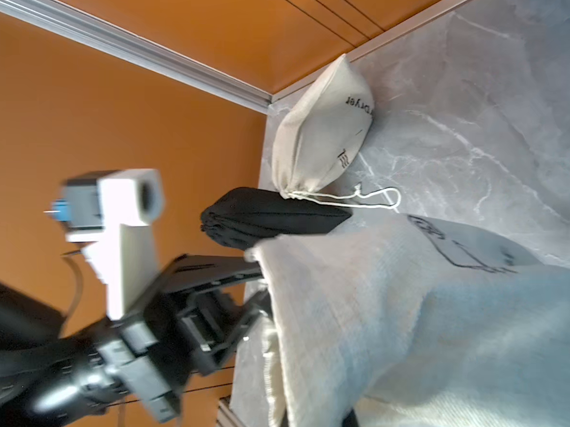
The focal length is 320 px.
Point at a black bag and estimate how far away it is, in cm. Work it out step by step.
Pixel: (250, 215)
Endpoints: (203, 212), (328, 231)
Apparent size = sqrt((328 - 203)**2 + (231 - 212)**2) = 126 px
Physical size ~ 20.1 cm
Depth = focal length * physical size / apparent size = 320 * 20.1 / 126 = 51.0 cm
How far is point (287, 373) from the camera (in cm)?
7.6
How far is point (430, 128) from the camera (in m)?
0.454
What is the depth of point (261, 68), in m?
0.766
